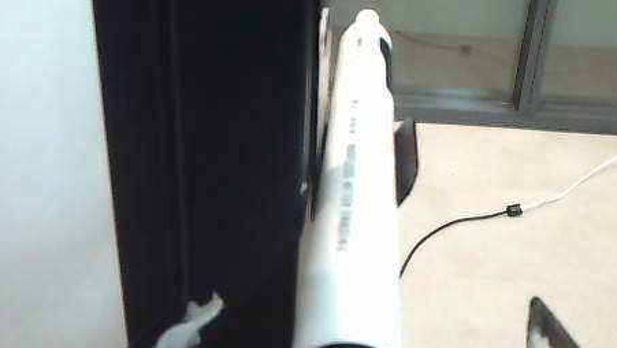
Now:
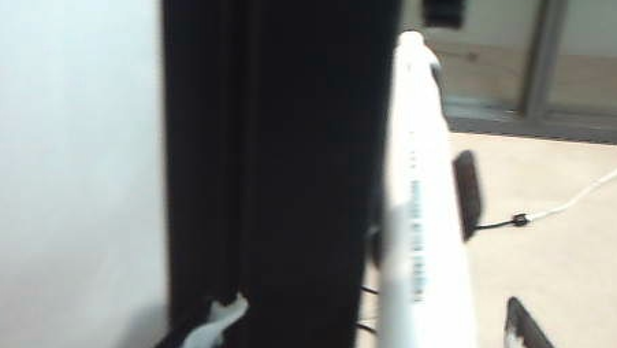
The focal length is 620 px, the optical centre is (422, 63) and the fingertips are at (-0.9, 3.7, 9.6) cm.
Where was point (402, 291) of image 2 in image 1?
[329, 241]
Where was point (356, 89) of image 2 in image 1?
[278, 51]
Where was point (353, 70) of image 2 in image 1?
[275, 33]
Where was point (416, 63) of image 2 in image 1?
[367, 38]
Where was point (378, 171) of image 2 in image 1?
[309, 132]
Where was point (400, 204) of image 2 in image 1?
[336, 166]
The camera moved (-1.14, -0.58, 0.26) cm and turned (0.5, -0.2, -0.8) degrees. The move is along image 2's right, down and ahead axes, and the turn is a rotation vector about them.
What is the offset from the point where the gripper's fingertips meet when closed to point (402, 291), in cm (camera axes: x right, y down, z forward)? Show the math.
In image 1: (329, 241)
Lens distortion: small
Without the rotation = (329, 241) rotated by (-0.5, 0.2, 0.8) degrees = (328, 245)
Shift in x = 328 − 402 = -74 px
Pixels from centre = 328 − 422 = -94 px
Depth = (focal length × move right − pixels from centre × move ahead) ÷ shift = (620 × (-1.14) − (-94) × 0.26) ÷ (-74) = (-706.8 − (-24.44)) ÷ (-74) = -682.36 ÷ (-74) = 9.2 cm
Right of the camera = (x − centre x) × depth ÷ focal length = (402 − 422) × 9.2 ÷ 620 = -0.3 cm
Down from the camera = (y − centre y) × depth ÷ focal length = (291 − 63) × 9.2 ÷ 620 = 3.4 cm
Offset = (right, down, depth) − fingertips = (-0.3, 3.4, 9.2) − (-0.9, 3.7, 9.6) = (0.6, -0.3, -0.4) cm
Between the fingers? yes
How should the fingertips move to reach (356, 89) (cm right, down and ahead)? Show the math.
In image 1: (278, 51)
Lens distortion: small
Without the rotation = (278, 51) rotated by (-0.5, 0.2, 0.8) degrees = (280, 54)
Shift in x = 280 − 356 = -76 px
Pixels from centre = 280 − 422 = -142 px
Depth = (focal length × move right − pixels from centre × move ahead) ÷ shift = (620 × (-1.14) − (-142) × 0.26) ÷ (-76) = (-706.8 − (-36.92)) ÷ (-76) = -669.88 ÷ (-76) = 8.8 cm
Right of the camera = (x − centre x) × depth ÷ focal length = (356 − 422) × 8.8 ÷ 620 = -0.9 cm
Down from the camera = (y − centre y) × depth ÷ focal length = (89 − 63) × 8.8 ÷ 620 = 0.4 cm
Offset = (right, down, depth) − fingertips = (-0.9, 0.4, 8.8) − (-0.9, 3.7, 9.6) = (0.0, -3.3, -0.8) cm
Between the fingers? no
